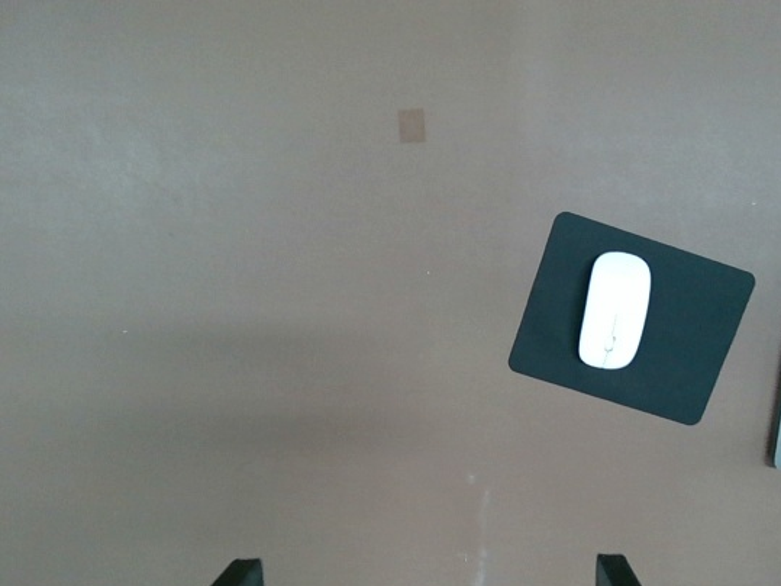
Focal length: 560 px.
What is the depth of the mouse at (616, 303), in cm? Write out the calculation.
Real size ≈ 11.2 cm
Edges: (605, 369), (626, 253)
Size in pixels = √((626 - 605)² + (369 - 253)²) = 118 px
Depth = focal length × real size / size in pixels = 560 × 11.2 / 118 = 53.2 cm
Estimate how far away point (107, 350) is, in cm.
56.3
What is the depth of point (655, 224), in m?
0.537
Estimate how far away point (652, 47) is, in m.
0.507
